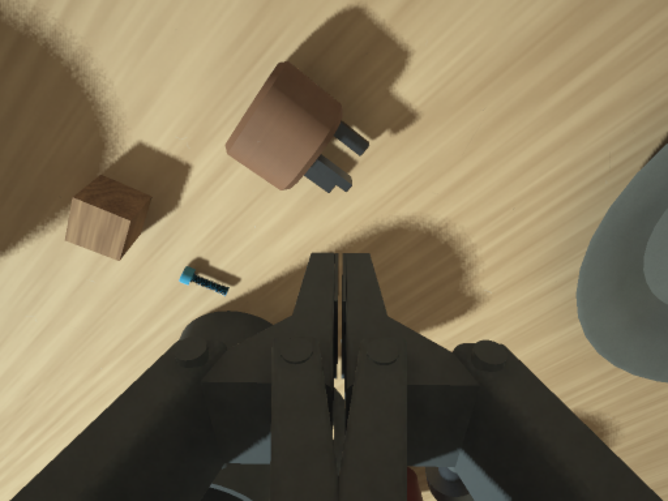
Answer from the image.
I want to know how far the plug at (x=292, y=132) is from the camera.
14.5cm
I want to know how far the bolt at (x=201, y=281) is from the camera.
21.7cm
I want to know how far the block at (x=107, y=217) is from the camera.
17.6cm
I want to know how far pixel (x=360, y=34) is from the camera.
15.7cm
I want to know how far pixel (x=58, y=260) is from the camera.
21.8cm
